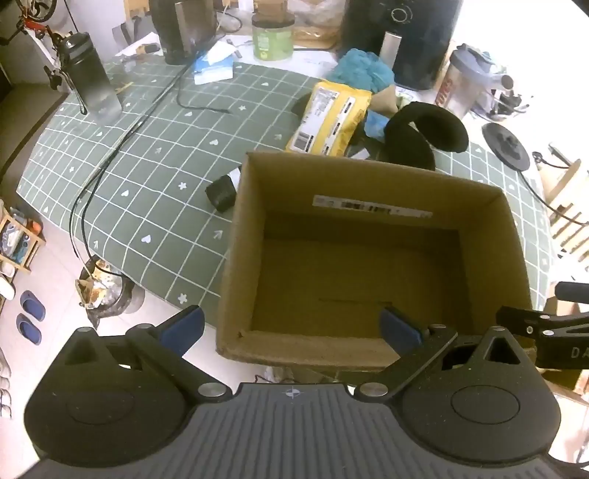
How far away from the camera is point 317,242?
0.346 metres

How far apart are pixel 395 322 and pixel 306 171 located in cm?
14.8

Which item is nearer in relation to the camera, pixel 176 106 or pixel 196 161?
pixel 196 161

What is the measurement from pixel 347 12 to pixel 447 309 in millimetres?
585

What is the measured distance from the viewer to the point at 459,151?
0.361 m

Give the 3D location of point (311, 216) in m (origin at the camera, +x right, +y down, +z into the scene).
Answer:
(0.020, -0.029, 0.284)

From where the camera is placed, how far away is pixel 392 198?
0.783ft

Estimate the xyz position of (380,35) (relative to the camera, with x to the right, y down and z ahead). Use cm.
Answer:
(17.3, -40.9, 39.9)

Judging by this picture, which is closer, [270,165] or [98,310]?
[270,165]

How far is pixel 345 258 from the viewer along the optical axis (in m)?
0.340

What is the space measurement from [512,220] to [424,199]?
3.72 inches

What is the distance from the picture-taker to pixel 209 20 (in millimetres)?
473

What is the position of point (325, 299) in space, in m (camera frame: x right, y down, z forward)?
(0.040, 0.065, 0.321)

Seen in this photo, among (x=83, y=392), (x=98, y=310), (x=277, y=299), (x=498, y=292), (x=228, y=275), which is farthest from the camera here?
(x=98, y=310)

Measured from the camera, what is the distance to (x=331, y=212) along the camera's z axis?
0.272m

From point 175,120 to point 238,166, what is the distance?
206 mm

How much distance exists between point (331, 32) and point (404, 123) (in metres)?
0.477

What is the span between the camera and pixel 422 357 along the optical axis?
0.229 ft

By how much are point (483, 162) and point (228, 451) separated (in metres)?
0.599

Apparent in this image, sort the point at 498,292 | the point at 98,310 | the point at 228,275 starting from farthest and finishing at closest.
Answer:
the point at 98,310 > the point at 498,292 > the point at 228,275

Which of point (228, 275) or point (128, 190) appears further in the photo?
point (128, 190)

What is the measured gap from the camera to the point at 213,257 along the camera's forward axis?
341 mm

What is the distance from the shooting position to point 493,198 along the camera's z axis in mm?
216
